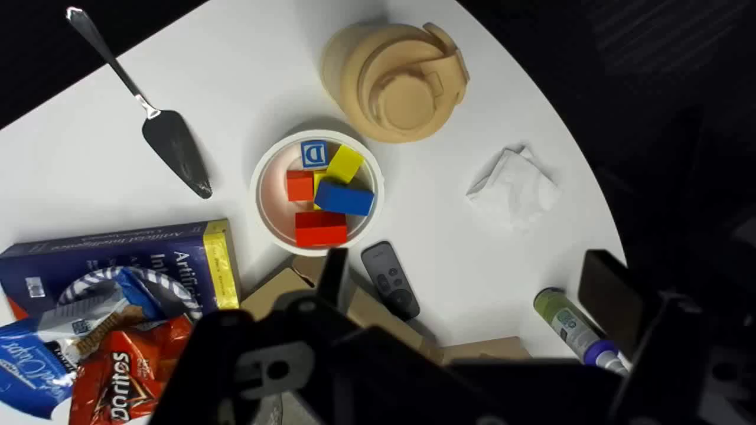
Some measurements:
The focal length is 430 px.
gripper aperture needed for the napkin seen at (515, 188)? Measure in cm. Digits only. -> 10
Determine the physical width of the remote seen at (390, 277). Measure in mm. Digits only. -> 48
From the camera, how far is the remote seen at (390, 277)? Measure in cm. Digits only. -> 63
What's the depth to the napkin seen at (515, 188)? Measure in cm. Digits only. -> 60
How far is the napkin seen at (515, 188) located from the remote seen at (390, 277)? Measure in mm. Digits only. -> 217
